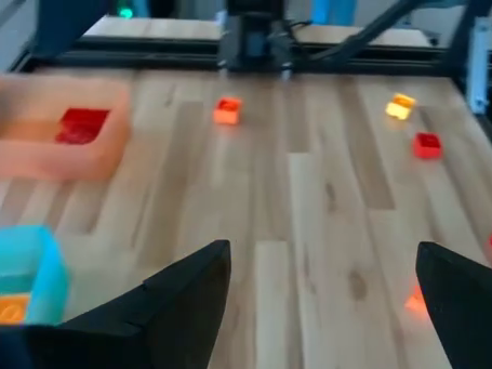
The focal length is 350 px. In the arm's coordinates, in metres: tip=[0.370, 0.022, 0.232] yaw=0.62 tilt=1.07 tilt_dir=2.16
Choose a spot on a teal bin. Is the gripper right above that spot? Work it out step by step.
Teal bin: at (7, 260)
Spot straight below the gripper: below the picture
Gap right in the picture ≈ -0.288 m
Gap up in the picture ≈ 0.121 m
Picture right, in the arm's axes = (cos(yaw), sin(yaw)) = (cos(0.62), sin(0.62)) = (0.814, 0.581)
Picture up, in the arm's axes = (-sin(yaw), cos(yaw)) = (-0.581, 0.814)
Move = gap right × picture right + gap up × picture up = -0.288 × (0.814, 0.581) + 0.121 × (-0.581, 0.814) = (-0.305, -0.069) m
New position = tip + move = (0.370, 0.022) + (-0.305, -0.069) = (0.065, -0.047) m
Distance to move = √((-0.305)² + (-0.069)²) = 0.313 m
Lined up (within 0.02 m)? 0.313 ≥ 0.02, so no
